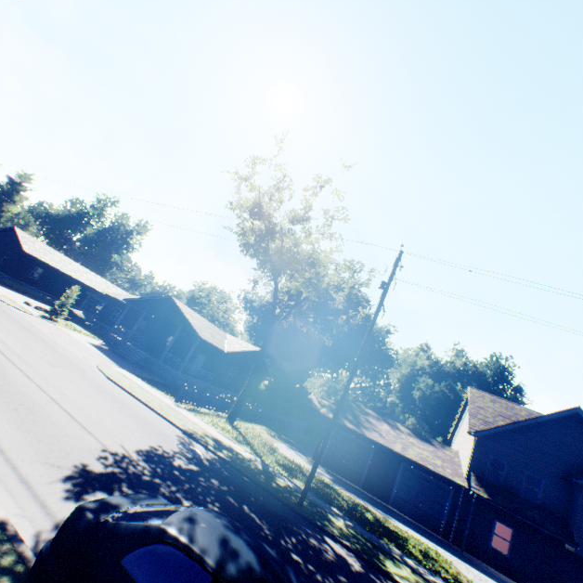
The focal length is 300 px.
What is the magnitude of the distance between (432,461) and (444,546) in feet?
16.1

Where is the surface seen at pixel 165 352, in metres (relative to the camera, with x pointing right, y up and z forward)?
(-11.19, -5.46, 26.48)

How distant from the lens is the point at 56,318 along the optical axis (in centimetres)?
2890

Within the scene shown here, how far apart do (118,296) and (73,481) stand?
36753 millimetres

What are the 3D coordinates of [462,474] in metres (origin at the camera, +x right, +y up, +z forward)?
(11.93, -12.79, 20.61)

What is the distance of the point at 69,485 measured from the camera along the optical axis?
6064 millimetres

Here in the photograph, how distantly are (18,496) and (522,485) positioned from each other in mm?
25802

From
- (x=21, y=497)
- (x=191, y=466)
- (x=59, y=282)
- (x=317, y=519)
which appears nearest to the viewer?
(x=21, y=497)

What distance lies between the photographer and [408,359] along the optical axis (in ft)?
219

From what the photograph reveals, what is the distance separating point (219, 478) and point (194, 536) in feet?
25.9

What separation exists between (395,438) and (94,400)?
21.0 m

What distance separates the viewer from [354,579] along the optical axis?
810cm

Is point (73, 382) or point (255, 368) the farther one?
point (255, 368)

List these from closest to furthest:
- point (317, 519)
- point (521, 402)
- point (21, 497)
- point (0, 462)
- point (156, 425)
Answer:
1. point (21, 497)
2. point (0, 462)
3. point (317, 519)
4. point (156, 425)
5. point (521, 402)

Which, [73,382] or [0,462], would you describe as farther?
[73,382]

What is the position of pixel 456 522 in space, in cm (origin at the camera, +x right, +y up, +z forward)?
(1078, -1511, 1936)

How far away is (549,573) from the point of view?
17173 mm

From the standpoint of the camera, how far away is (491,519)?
62.1 feet

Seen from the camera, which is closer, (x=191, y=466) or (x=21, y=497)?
(x=21, y=497)

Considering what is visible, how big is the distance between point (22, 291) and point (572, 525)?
5645cm

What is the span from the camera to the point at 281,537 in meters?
8.40

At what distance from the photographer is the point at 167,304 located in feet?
95.1

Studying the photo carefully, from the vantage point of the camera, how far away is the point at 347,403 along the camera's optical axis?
28.2 m
